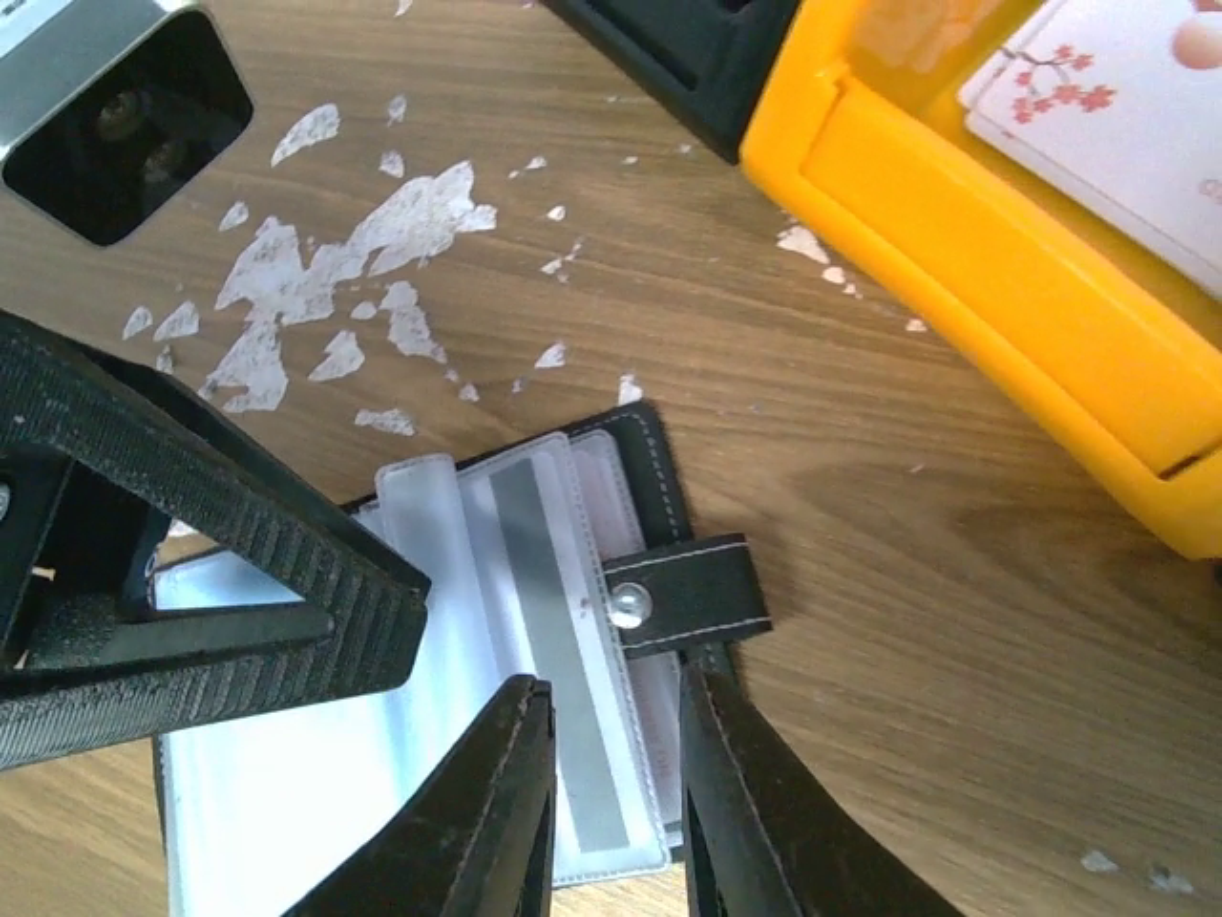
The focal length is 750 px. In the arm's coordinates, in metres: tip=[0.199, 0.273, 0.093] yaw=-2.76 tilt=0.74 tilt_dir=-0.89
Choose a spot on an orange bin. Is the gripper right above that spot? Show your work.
Orange bin: pixel (1093, 333)
Where the gripper would land: (712, 685)
Gap right in the picture ≈ 0.075 m
Gap up in the picture ≈ 0.060 m
Picture right, in the arm's axes = (cos(yaw), sin(yaw)) = (cos(-2.76), sin(-2.76)) = (-0.928, -0.372)
Picture up, in the arm's axes = (-sin(yaw), cos(yaw)) = (0.372, -0.928)
Move = gap right × picture right + gap up × picture up = 0.075 × (-0.928, -0.372) + 0.060 × (0.372, -0.928) = (-0.047, -0.084) m
New position = tip + move = (0.199, 0.273) + (-0.047, -0.084) = (0.152, 0.189) m
Length of the move = √((-0.047)² + (-0.084)²) = 0.096 m
Lined up (within 0.02 m)? 0.096 ≥ 0.02, so no
